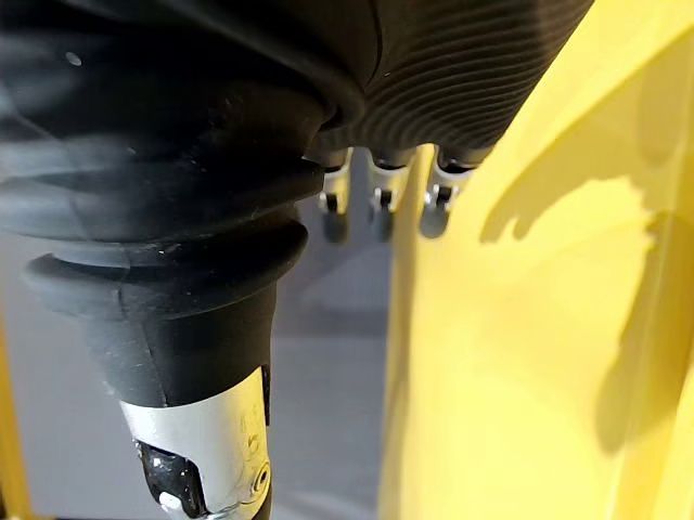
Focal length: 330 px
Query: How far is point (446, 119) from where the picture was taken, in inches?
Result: Approx. 3.3 inches
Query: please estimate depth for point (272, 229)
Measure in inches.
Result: Approx. 2.8 inches
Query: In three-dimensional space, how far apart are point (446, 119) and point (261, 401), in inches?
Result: Approx. 3.6 inches
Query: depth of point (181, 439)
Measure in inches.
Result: Approx. 3.2 inches
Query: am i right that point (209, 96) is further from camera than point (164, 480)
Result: No
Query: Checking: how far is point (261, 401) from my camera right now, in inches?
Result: Approx. 3.7 inches
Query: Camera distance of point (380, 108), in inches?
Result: Approx. 2.9 inches
